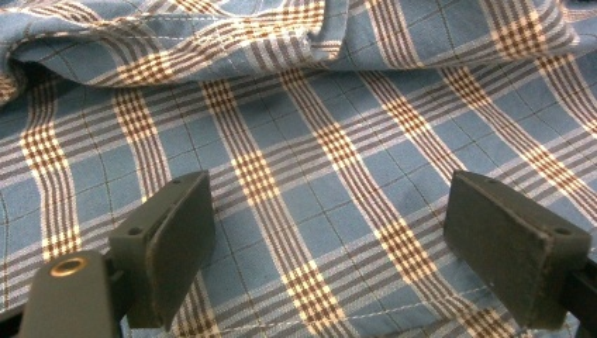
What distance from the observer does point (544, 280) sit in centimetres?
6.2

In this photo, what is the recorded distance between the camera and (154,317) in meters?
0.065

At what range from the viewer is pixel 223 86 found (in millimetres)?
161

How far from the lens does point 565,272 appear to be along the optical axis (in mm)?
62
